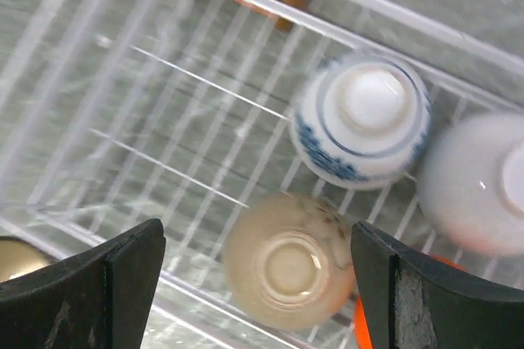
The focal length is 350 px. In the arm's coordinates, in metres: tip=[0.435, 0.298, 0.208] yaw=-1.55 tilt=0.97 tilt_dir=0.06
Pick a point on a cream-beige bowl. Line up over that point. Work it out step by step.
Cream-beige bowl: pixel (291, 276)
Spot straight below the gripper: (276, 220)
Gap right in the image: about 0.010 m
Gap up in the image: about -0.039 m
Image right, in the arm's axes = (cos(yaw), sin(yaw)) = (cos(-1.55), sin(-1.55)) = (0.021, -1.000)
Image up, in the arm's axes = (-sin(yaw), cos(yaw)) = (1.000, 0.021)
Move = gap right * image right + gap up * image up = 0.010 * (0.021, -1.000) + (-0.039) * (1.000, 0.021) = (-0.039, -0.011) m
Target = tip + move = (0.435, 0.298) + (-0.039, -0.011) = (0.396, 0.287) m
Distance to move = sqrt((-0.039)^2 + (-0.011)^2) = 0.041 m
Lined up to begin with (within 0.02 m)? 0.041 >= 0.02, so no
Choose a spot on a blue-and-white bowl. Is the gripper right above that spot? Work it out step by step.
Blue-and-white bowl: pixel (360, 123)
Spot straight below the gripper: (276, 220)
Gap right in the image: about 0.060 m
Gap up in the image: about 0.069 m
Image right, in the arm's axes = (cos(yaw), sin(yaw)) = (cos(-1.55), sin(-1.55)) = (0.021, -1.000)
Image up, in the arm's axes = (-sin(yaw), cos(yaw)) = (1.000, 0.021)
Move = gap right * image right + gap up * image up = 0.060 * (0.021, -1.000) + 0.069 * (1.000, 0.021) = (0.070, -0.059) m
Target = tip + move = (0.435, 0.298) + (0.070, -0.059) = (0.505, 0.239) m
Distance to move = sqrt(0.070^2 + (-0.059)^2) = 0.092 m
Lined up (within 0.02 m)? 0.092 >= 0.02, so no
